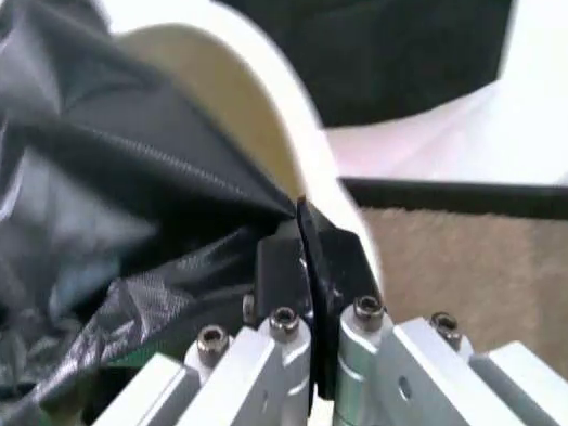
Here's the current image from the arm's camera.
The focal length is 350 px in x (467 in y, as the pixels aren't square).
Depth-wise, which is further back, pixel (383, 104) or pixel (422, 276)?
pixel (422, 276)
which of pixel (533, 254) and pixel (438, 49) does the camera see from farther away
Pixel (533, 254) is the farther one.
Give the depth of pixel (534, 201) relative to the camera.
About 49.8 centimetres from the camera.
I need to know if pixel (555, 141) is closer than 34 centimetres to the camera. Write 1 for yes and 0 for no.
0
